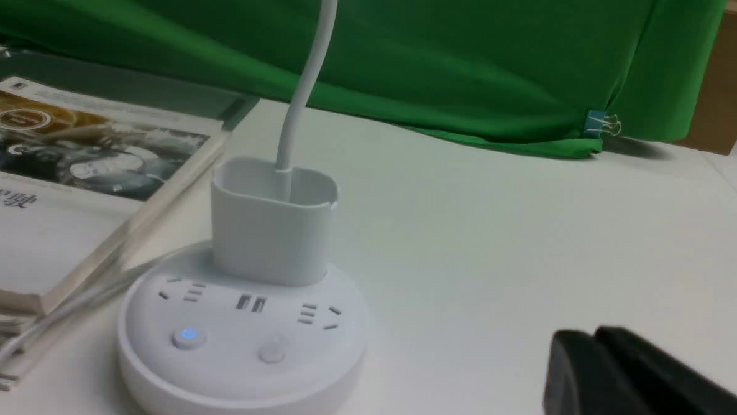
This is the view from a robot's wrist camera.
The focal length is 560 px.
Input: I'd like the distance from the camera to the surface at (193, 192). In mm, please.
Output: 444
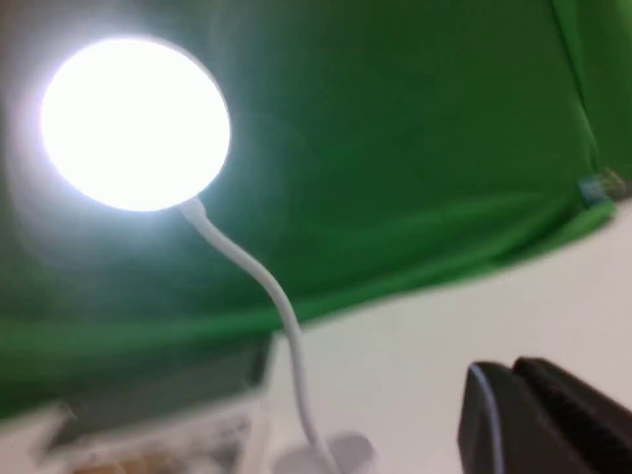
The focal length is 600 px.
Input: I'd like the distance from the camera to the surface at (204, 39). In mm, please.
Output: 510
